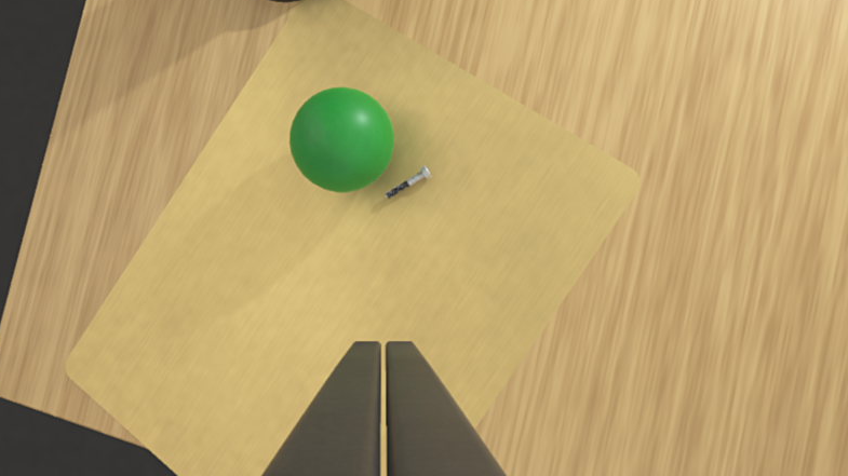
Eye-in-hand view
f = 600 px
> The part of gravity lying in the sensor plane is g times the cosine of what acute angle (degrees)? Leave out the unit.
80
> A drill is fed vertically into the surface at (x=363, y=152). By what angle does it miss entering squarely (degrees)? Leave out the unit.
48
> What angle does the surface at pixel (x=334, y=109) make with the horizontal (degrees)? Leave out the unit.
22
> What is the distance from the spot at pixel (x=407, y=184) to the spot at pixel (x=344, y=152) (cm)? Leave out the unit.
6
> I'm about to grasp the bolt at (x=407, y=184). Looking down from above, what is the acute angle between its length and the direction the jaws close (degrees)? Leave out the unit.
30
